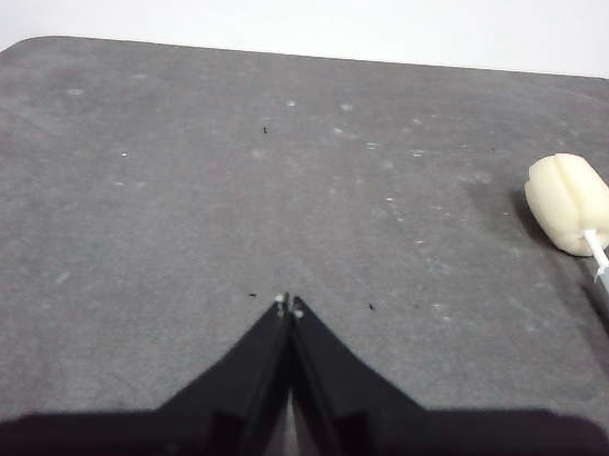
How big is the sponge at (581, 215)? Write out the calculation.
Real span ≈ 8.1 cm
Opposite edges: (540, 160), (605, 247)
Span in pixels = √((605 - 540)² + (247 - 160)²) = 109 px
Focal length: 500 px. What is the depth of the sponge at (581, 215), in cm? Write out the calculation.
Distance = focal length · real span / span in pixels = 500 · 8.1 / 109 = 37.2 cm
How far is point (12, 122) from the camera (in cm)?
46.8
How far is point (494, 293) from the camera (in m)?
0.32
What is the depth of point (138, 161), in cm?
42.7
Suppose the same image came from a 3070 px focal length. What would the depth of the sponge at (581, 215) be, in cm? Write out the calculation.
Distance = focal length · real span / span in pixels = 3070 · 8.1 / 109 = 228.1 cm
